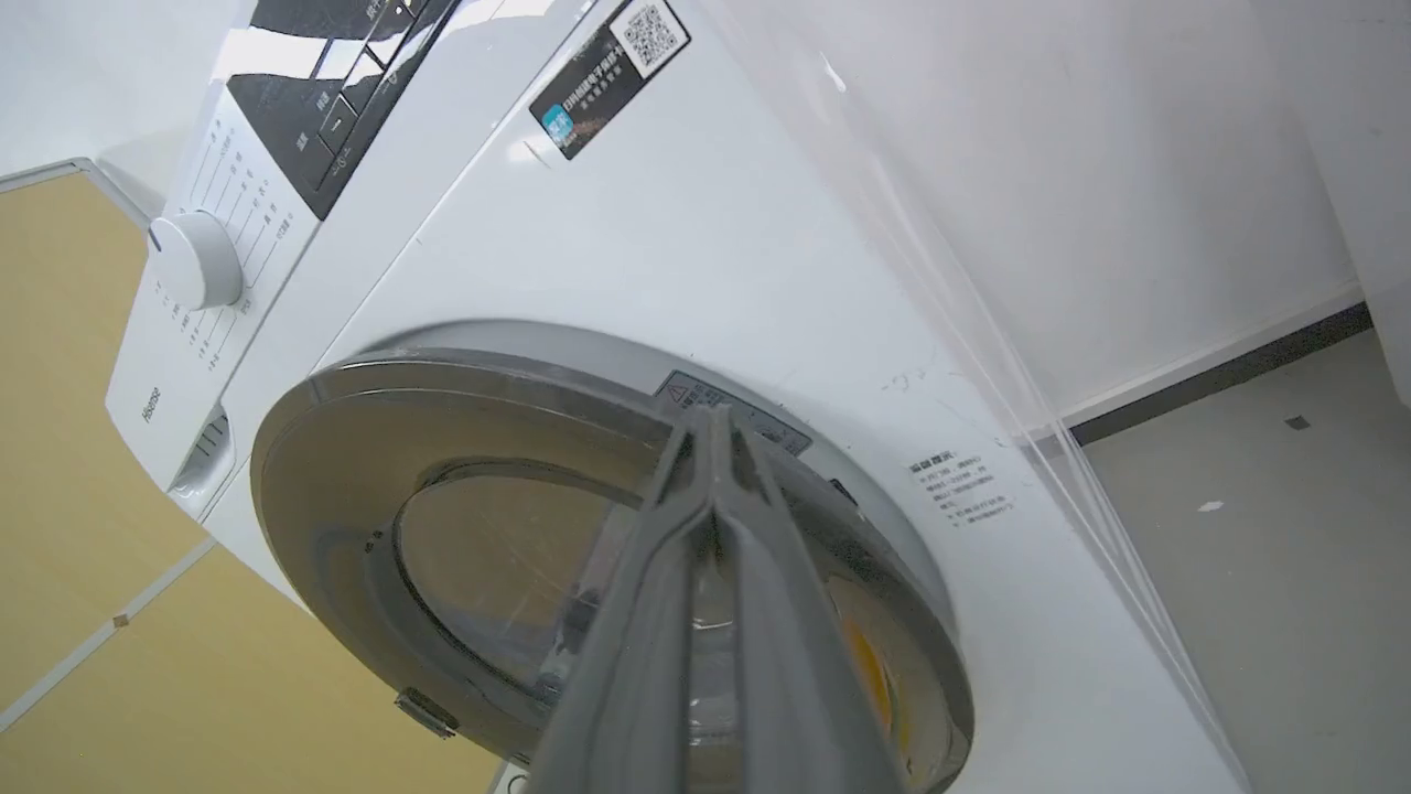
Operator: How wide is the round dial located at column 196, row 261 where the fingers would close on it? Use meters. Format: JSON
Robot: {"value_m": 0.051}
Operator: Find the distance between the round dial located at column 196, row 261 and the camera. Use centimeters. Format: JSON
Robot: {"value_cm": 30.2}
